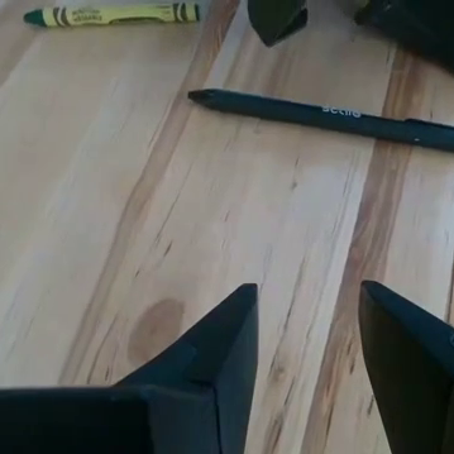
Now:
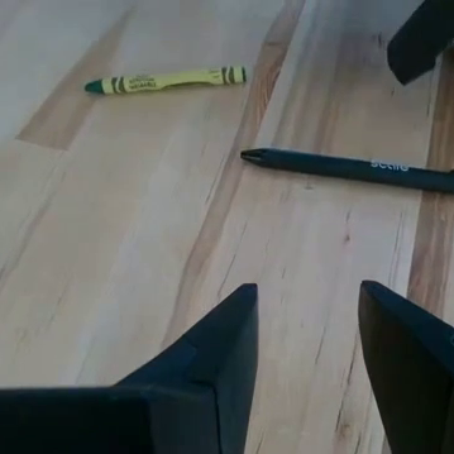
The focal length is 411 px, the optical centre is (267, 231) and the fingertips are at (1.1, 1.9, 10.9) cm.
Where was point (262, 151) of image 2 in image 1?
[210, 91]
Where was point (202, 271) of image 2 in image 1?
[143, 212]
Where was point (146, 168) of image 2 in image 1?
[87, 106]
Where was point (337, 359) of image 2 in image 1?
[274, 306]
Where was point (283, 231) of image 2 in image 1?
[228, 175]
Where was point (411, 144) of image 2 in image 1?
[367, 92]
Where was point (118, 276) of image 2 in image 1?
[53, 216]
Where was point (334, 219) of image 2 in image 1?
[283, 164]
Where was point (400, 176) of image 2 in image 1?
[353, 123]
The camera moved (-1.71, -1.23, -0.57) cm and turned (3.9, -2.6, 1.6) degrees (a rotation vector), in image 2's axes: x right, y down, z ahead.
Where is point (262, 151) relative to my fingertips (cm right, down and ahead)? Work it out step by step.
Same point in image 1: (210, 91)
Lens distortion: small
Corrected for the turn = (210, 91) rotated by (-3.9, 2.6, -1.6) degrees = (226, 124)
Parallax in x = 226 − 262 = -36 px
Pixels from centre = 226 − 267 = -41 px
Depth = (focal length × move right − pixels from centre × move ahead) ÷ parallax = (411 × (-1.71) − (-41) × (-0.57)) ÷ (-36) = (-702.81 − 23.37) ÷ (-36) = -726.18 ÷ (-36) = 20.2 cm
Right of the camera = (x − centre x) × depth ÷ focal length = (262 − 267) × 20.2 ÷ 411 = -0.2 cm
Down from the camera = (y − centre y) × depth ÷ focal length = (151 − 231) × 20.2 ÷ 411 = -3.9 cm
From the fingertips = (right, down, depth) − fingertips = (-0.2, -3.9, 20.2) − (1.1, 1.9, 10.9) = (-1.3, -5.8, 9.3) cm
Between the fingers? no
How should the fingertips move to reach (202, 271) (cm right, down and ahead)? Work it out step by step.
Same point in image 1: (143, 212)
Lens distortion: small
Corrected for the turn = (143, 212) rotated by (-3.9, 2.6, -1.6) degrees = (163, 243)
Parallax in x = 163 − 202 = -39 px
Pixels from centre = 163 − 267 = -104 px
Depth = (focal length × move right − pixels from centre × move ahead) ÷ parallax = (411 × (-1.71) − (-104) × (-0.57)) ÷ (-39) = (-702.81 − 59.28) ÷ (-39) = -762.09 ÷ (-39) = 19.5 cm
Right of the camera = (x − centre x) × depth ÷ focal length = (202 − 267) × 19.5 ÷ 411 = -3.1 cm
Down from the camera = (y − centre y) × depth ÷ focal length = (271 − 231) × 19.5 ÷ 411 = 1.9 cm
From the fingertips = (right, down, depth) − fingertips = (-3.1, 1.9, 19.5) − (1.1, 1.9, 10.9) = (-4.2, 0.0, 8.6) cm
Between the fingers? no
